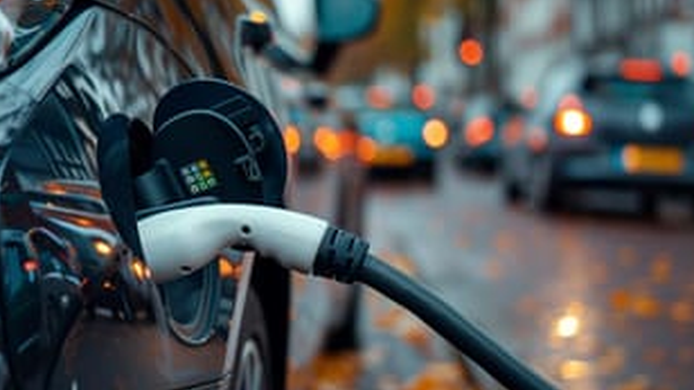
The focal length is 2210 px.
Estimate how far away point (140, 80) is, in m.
2.389
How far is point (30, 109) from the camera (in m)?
2.143
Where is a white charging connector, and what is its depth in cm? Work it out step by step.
Pixel: (228, 231)
Edges: (140, 240), (327, 231)
Apparent span = sqrt((327 - 140)^2 + (240 - 231)^2) = 187 px
Actual span ≈ 20.1 cm
Depth = focal length * actual span / apparent span = 2210 * 20.1 / 187 = 237.5 cm
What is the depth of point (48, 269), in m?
2.121
